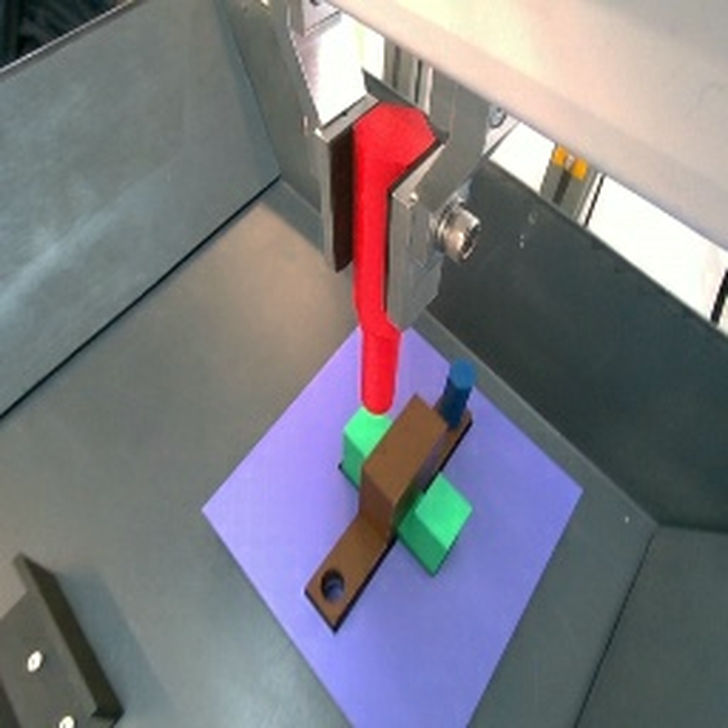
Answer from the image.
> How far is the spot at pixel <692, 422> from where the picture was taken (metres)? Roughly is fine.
0.35 metres
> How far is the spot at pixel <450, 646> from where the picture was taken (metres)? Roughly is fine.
0.33 metres
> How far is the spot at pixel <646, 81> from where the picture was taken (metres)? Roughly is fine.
0.05 metres
